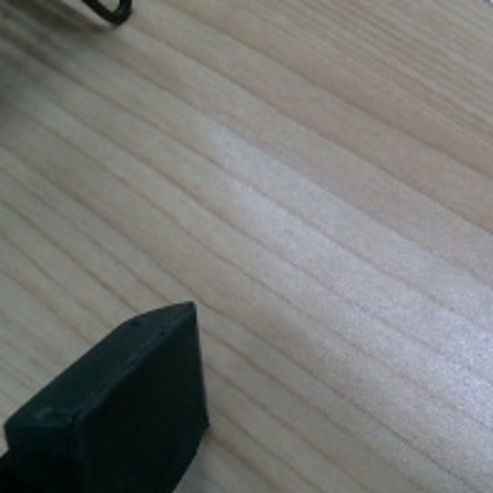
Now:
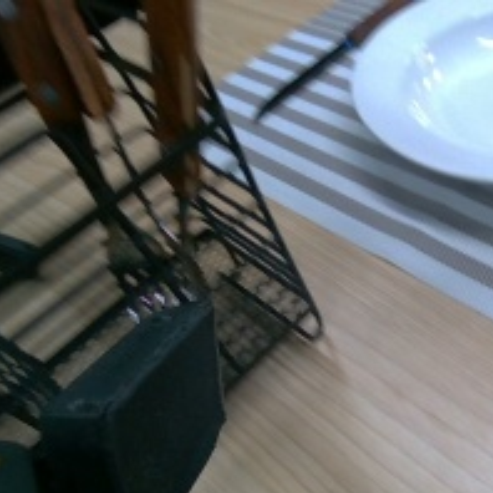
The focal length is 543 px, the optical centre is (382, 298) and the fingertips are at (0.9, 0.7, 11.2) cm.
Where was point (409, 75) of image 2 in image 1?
out of view
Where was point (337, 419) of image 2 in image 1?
[159, 156]
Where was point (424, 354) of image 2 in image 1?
[325, 42]
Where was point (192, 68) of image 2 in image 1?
out of view
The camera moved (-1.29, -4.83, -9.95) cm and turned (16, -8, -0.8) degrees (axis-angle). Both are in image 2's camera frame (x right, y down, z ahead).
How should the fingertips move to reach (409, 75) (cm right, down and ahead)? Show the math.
Same point in image 1: out of view, so can't triangulate
Depth by eye ≈ 33.3 cm
Right of the camera = (x - centre x) * depth / focal length = (409 - 382) * 33.3 / 543 = 1.7 cm
Down from the camera = (y - centre y) * depth / focal length = (75 - 298) * 33.3 / 543 = -13.7 cm
From the fingertips = (right, down, depth) - fingertips = (1.7, -13.7, 33.3) - (0.9, 0.7, 11.2) = (0.8, -14.4, 22.1) cm
Between the fingers? no
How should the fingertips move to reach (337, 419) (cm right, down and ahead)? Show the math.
Same point in image 1: (159, 156)
Lens distortion: small
Corrected for the turn = (159, 156) rotated by (-16, 8, 0.8) degrees = (250, 311)
Shift in y = 311 - 419 = -108 px
Pixels from centre = 311 - 298 = 13 px
Depth = (focal length * move down - pixels from centre * move ahead) / shift = (543 * (-4.83) - 13 * (-9.95)) / (-108) = (-2622.69 - (-129.35)) / (-108) = -2493.34 / (-108) = 23.1 cm
Right of the camera = (x - centre x) * depth / focal length = (337 - 382) * 23.1 / 543 = -1.9 cm
Down from the camera = (y - centre y) * depth / focal length = (419 - 298) * 23.1 / 543 = 5.1 cm
From the fingertips = (right, down, depth) - fingertips = (-1.9, 5.1, 23.1) - (0.9, 0.7, 11.2) = (-2.8, 4.4, 11.9) cm
Between the fingers? no
